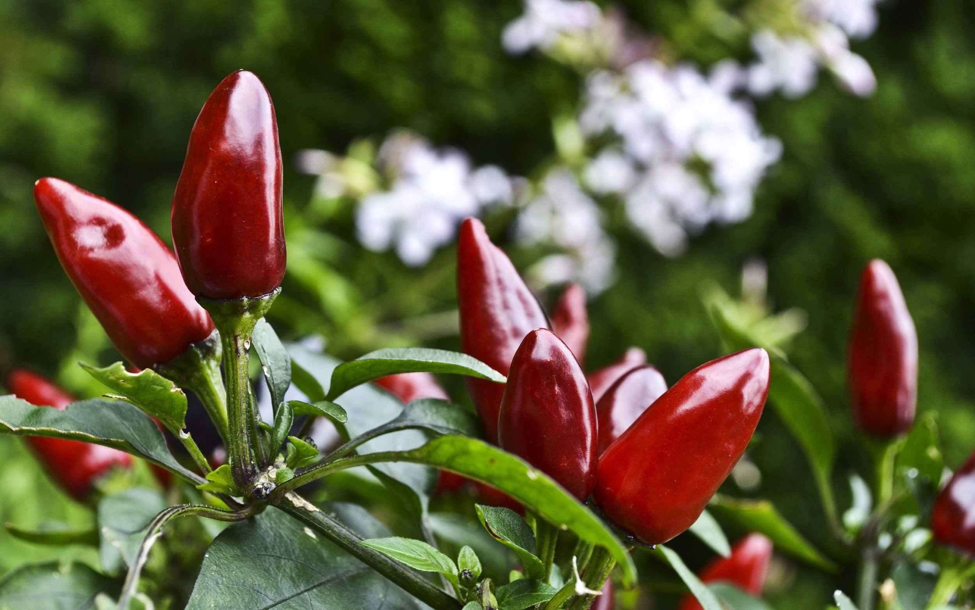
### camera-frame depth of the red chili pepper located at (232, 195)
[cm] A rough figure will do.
Measured from the camera, the red chili pepper located at (232, 195) is 18 cm away.

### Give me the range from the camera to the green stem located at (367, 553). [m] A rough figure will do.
Seen from the camera, the green stem located at (367, 553) lies at a depth of 0.19 m.

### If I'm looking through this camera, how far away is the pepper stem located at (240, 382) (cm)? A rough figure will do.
Looking through the camera, the pepper stem located at (240, 382) is about 19 cm away.

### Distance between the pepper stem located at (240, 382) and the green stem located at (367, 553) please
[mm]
Measured in 3D, the distance from the pepper stem located at (240, 382) to the green stem located at (367, 553) is 33 mm.

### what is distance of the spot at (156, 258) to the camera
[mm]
Measured from the camera, the spot at (156, 258) is 196 mm away.

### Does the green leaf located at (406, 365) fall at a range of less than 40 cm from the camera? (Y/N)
Y

